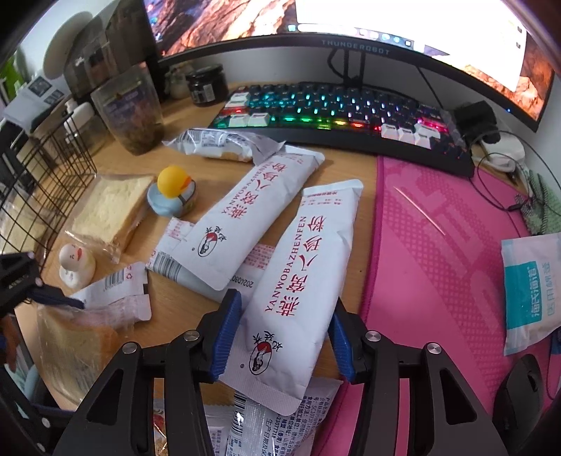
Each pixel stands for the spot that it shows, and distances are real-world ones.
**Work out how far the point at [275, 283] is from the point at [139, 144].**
268 millimeters

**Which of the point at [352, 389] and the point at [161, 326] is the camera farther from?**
the point at [161, 326]

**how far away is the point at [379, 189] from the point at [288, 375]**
158 millimeters

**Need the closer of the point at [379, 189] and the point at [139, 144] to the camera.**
the point at [379, 189]

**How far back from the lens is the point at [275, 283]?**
116 millimeters

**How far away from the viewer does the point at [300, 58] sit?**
286 millimeters

